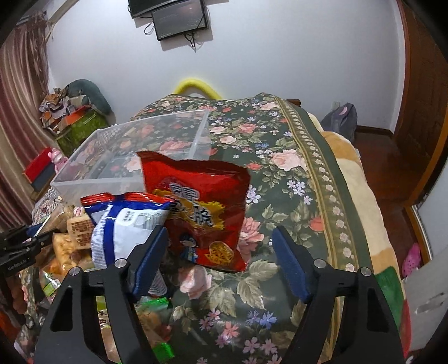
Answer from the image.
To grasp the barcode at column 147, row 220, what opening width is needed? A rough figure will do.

1 centimeter.

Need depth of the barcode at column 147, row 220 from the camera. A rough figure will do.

10 centimeters.

